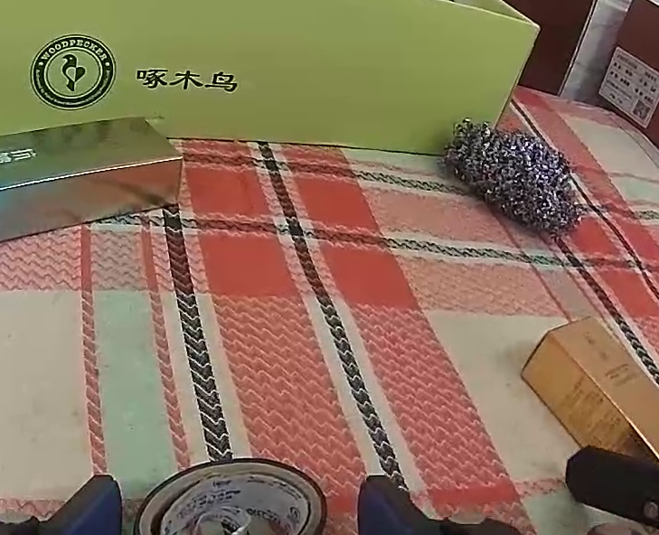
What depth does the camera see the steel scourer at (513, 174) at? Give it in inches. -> 12.7 inches
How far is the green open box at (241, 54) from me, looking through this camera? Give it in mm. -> 284 millimetres
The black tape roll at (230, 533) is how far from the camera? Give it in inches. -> 5.7 inches
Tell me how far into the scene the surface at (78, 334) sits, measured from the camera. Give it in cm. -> 19.5 centimetres
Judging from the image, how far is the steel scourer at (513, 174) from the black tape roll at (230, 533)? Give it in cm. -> 23.7 centimetres
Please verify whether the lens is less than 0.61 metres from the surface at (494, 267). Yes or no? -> Yes
